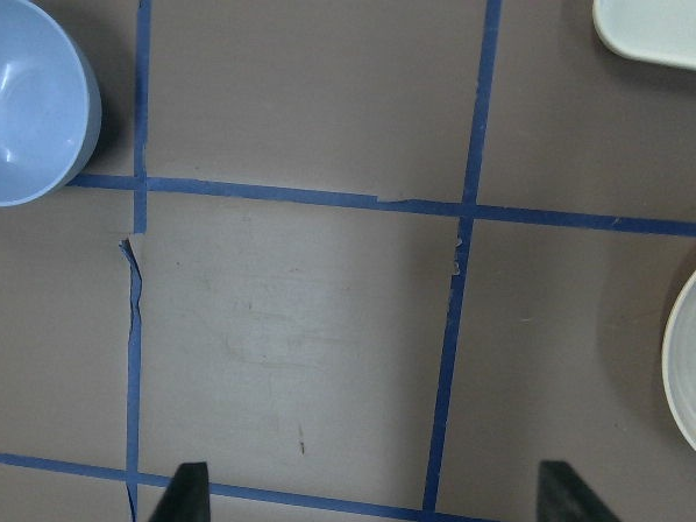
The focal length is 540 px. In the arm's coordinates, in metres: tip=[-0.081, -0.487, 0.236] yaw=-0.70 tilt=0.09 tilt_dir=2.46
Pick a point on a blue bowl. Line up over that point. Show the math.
Blue bowl: at (25, 90)
Going straight down, the gripper lands at: (376, 321)
Gap right in the picture ≈ -0.253 m
Gap up in the picture ≈ 0.174 m
Picture right, in the arm's axes = (cos(yaw), sin(yaw)) = (cos(-0.70), sin(-0.70)) = (0.765, -0.644)
Picture up, in the arm's axes = (-sin(yaw), cos(yaw)) = (0.644, 0.765)
Move = gap right × picture right + gap up × picture up = -0.253 × (0.765, -0.644) + 0.174 × (0.644, 0.765) = (-0.081, 0.296) m
Goal = tip + move = (-0.081, -0.487) + (-0.081, 0.296) = (-0.162, -0.191) m
Distance to move = √((-0.081)² + 0.296²) = 0.307 m
Lined up before moving (within 0.02 m)? 0.307 ≥ 0.02, so no
